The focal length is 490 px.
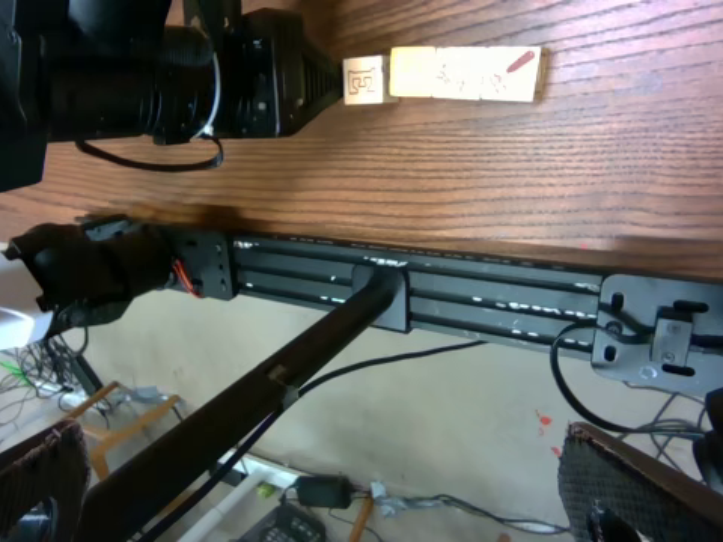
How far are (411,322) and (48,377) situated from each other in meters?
2.759

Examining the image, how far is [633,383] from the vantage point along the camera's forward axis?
31.2 centimetres

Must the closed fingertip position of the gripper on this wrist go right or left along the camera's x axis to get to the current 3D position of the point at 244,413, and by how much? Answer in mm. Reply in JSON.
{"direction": "left", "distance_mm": 48}

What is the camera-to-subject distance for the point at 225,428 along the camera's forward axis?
21.9 centimetres

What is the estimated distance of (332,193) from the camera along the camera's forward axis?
40.4 centimetres

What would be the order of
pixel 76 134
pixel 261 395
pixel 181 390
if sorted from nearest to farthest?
pixel 76 134 → pixel 261 395 → pixel 181 390

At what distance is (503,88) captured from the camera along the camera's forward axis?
29.3cm

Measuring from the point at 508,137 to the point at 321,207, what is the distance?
0.158 meters

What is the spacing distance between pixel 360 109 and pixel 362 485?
161.2cm

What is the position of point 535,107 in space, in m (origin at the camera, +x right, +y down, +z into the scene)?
(0.109, -0.103, 0.316)

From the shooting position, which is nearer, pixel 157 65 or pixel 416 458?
pixel 157 65

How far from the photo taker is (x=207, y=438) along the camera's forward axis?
0.685 feet

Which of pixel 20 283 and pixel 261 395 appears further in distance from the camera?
pixel 20 283

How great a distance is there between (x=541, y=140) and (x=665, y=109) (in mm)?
66

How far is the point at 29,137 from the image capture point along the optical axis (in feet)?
0.624

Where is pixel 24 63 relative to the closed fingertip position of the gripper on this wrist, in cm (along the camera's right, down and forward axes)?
(-11.7, -11.2, 7.6)

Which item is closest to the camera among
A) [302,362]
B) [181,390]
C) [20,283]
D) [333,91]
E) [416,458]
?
[302,362]

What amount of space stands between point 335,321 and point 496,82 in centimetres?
17.8

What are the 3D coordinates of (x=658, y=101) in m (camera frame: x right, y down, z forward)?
(0.166, -0.095, 0.287)

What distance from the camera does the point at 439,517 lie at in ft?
5.231

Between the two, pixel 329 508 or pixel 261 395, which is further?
pixel 329 508

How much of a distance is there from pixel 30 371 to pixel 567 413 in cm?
265.0

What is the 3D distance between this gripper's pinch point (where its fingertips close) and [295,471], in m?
1.942

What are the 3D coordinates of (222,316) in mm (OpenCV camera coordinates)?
(-510, 168, 1751)

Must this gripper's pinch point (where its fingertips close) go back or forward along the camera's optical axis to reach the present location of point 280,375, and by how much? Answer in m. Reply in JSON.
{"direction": "forward", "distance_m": 0.171}

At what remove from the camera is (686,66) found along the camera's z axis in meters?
0.277

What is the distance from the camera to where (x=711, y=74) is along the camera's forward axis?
0.897ft
